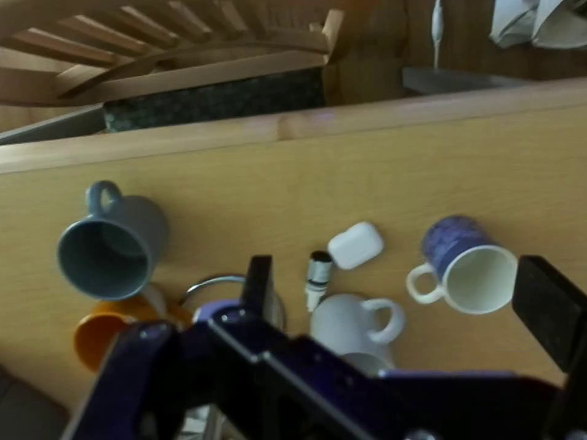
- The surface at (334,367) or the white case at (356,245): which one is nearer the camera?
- The surface at (334,367)
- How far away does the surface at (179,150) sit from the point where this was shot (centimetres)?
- 48.7 cm
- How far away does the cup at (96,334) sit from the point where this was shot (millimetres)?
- 510 mm
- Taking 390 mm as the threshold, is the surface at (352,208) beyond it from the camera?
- Yes
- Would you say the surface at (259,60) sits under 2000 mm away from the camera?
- Yes
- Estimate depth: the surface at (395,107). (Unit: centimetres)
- 47.9 cm
